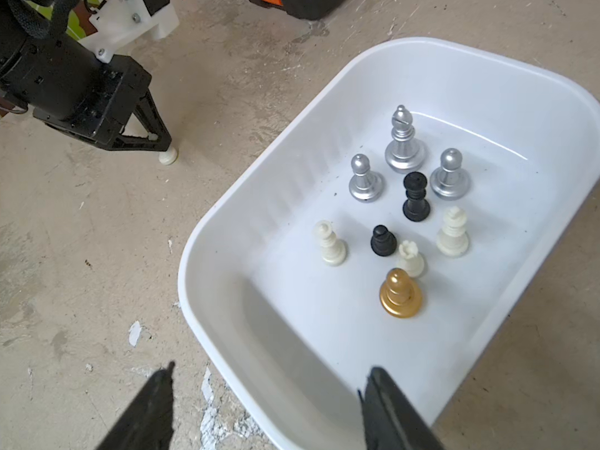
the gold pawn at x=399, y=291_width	3cm
